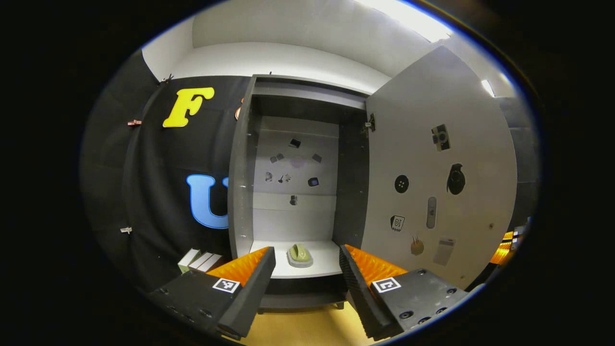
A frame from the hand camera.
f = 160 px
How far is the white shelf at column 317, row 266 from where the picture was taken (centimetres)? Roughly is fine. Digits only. 39
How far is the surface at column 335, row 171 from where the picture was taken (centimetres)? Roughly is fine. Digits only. 69
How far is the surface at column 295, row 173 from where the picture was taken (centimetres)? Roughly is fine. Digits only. 65
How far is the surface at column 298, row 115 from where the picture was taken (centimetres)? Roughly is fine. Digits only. 60
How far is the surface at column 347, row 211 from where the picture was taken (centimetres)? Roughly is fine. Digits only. 55
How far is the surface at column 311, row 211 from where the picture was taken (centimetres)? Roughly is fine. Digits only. 65
